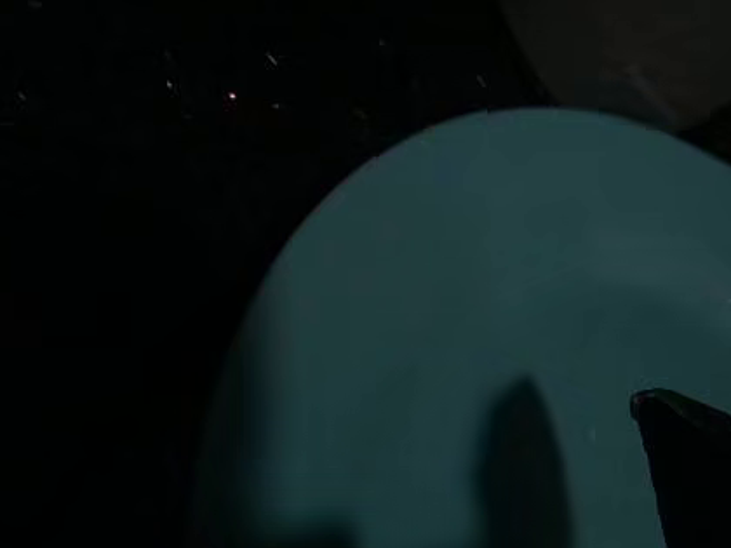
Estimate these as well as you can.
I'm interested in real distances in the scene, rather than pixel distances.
### Please determine how far apart pixel (x=415, y=402) and pixel (x=385, y=500) are. Tell me briefly.
I'd say 1.7 centimetres.

### Ranking pixel (x=350, y=441) and pixel (x=639, y=60) by distance from the camera, which comes out farther? Tell me briefly.
It would be pixel (x=639, y=60).

### Which one is more distant from the lens: pixel (x=385, y=500) or pixel (x=486, y=310)? Tell me briefly.
The farther one is pixel (x=486, y=310).

### When you look at this photo, can you tell me which of the two, pixel (x=415, y=402) or pixel (x=672, y=89), is positioned farther away from the camera that took it? Tell me briefly.
Pixel (x=672, y=89) is further away.

### please estimate depth for pixel (x=444, y=394)
Tell me briefly.
Roughly 12.1 centimetres.

